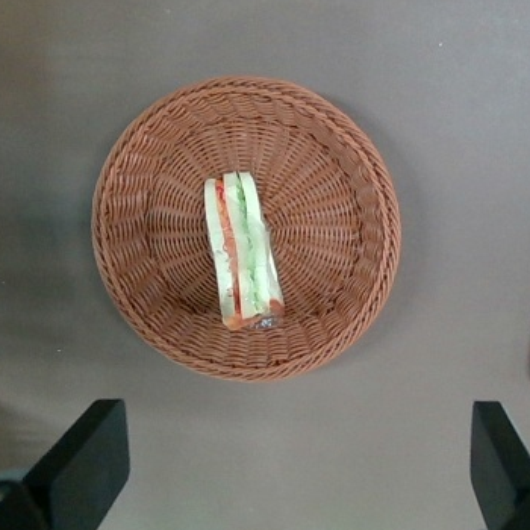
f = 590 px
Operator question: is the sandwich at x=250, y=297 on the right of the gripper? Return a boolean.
false
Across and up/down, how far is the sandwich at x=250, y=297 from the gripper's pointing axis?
left by 7.1 centimetres, down by 7.3 centimetres
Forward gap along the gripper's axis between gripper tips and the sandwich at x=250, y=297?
34.6 centimetres
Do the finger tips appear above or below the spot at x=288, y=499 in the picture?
above
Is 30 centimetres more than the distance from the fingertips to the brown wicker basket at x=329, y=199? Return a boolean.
false
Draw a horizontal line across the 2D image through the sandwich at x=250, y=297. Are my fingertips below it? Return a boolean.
true
